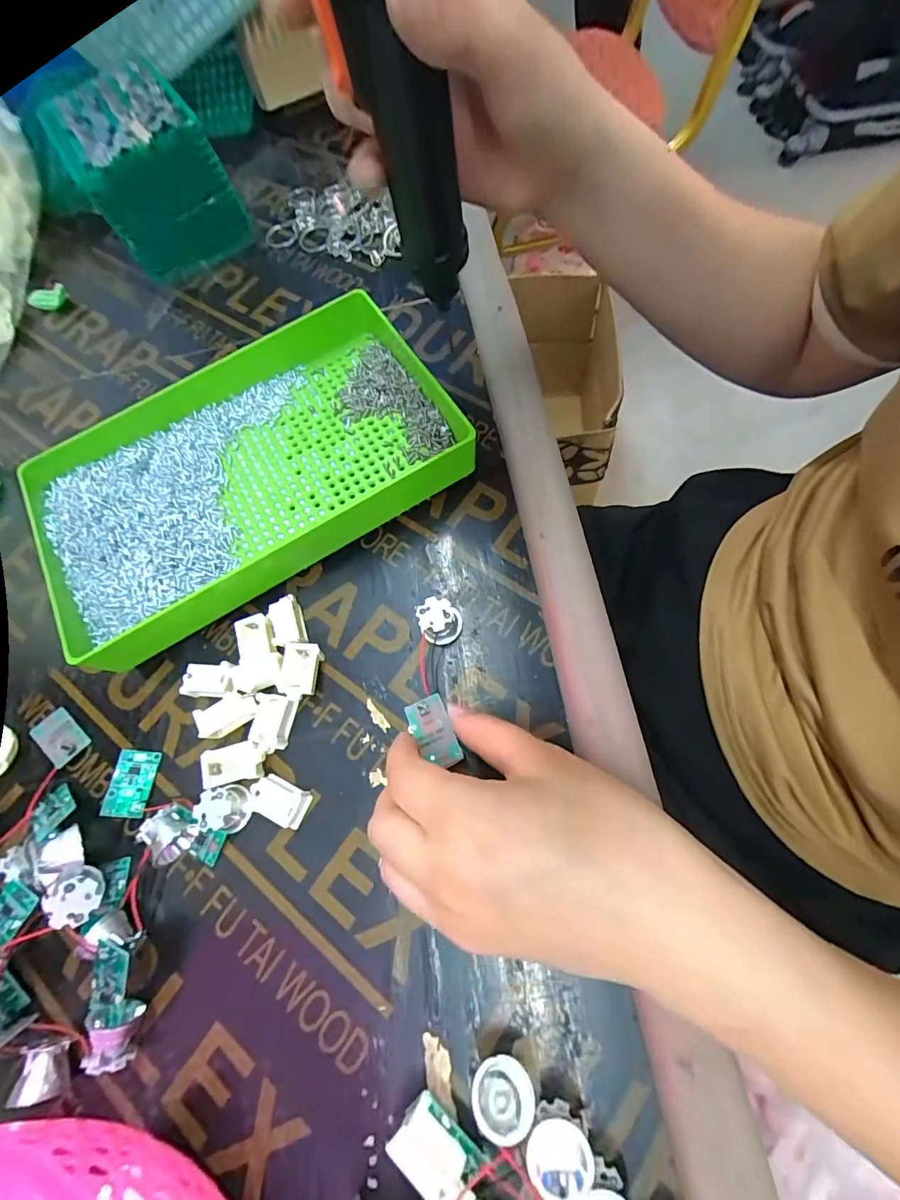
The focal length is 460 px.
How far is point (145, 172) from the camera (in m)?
0.312
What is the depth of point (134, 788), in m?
0.242
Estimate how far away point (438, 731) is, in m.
0.224
